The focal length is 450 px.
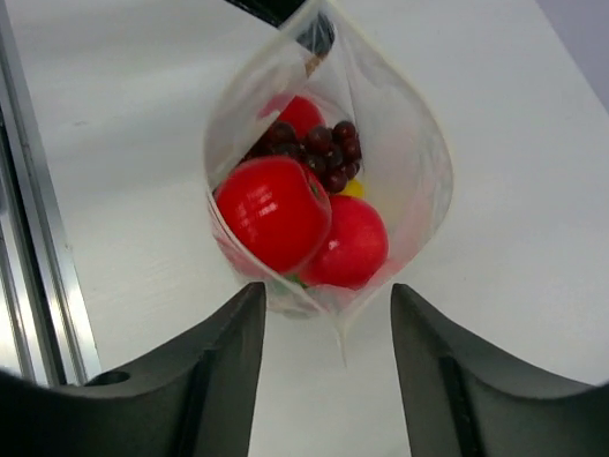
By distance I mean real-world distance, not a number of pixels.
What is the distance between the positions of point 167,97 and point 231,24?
0.134 m

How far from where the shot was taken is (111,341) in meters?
0.436

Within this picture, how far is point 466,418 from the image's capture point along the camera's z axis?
65mm

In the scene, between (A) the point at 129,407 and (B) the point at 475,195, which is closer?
(A) the point at 129,407

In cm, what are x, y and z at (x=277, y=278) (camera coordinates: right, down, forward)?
(-1.5, 2.8, 25.8)

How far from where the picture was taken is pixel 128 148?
505 millimetres

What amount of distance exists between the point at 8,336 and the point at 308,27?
0.386m

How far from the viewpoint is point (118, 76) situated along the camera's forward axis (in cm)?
53.5

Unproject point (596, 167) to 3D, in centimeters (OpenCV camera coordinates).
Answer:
(39.0, -8.1, 57.6)

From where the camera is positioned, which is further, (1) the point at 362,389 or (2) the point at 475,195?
(2) the point at 475,195

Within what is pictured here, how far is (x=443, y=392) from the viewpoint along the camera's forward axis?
0.258 feet

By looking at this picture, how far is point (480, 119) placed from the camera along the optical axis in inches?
22.79

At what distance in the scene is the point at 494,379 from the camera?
0.227 ft

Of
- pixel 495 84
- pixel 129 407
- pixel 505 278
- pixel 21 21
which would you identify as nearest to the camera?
pixel 129 407

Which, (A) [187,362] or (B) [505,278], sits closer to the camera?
(A) [187,362]

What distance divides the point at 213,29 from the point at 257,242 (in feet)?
1.385

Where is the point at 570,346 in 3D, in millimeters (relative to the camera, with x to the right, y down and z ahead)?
(299, 133, 486)

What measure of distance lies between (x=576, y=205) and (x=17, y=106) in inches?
26.30

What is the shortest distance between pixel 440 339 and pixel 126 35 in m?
0.581

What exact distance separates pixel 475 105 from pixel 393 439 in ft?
1.388

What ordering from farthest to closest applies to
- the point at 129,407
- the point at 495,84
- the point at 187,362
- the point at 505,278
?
1. the point at 495,84
2. the point at 505,278
3. the point at 187,362
4. the point at 129,407

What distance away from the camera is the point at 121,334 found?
43.9cm

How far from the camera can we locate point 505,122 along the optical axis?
58.2 cm
